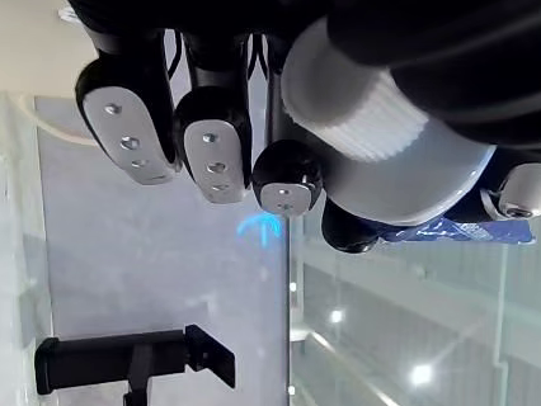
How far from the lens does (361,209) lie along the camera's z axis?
9.9cm

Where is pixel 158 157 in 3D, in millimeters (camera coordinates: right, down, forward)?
(-32, -13, 113)

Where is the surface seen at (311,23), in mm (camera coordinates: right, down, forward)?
(7, -32, 68)

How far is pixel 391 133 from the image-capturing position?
0.07 meters

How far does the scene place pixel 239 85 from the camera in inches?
3.94

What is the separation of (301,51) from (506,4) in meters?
0.04

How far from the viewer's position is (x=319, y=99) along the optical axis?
70 millimetres

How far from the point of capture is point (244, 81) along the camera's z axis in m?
0.10

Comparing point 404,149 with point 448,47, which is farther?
point 404,149

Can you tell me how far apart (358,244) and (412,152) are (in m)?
0.06

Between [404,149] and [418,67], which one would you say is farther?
[404,149]

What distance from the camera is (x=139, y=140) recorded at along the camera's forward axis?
0.347 ft

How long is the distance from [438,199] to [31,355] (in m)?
0.45

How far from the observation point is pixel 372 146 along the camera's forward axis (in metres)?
0.08

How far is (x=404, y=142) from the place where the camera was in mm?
79

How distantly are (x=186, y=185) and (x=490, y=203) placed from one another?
0.50 metres

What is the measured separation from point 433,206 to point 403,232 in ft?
0.12

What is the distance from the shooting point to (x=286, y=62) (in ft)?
0.24

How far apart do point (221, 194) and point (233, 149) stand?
0.03m

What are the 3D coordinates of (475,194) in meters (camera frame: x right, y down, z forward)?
(0.059, -0.002, 0.106)
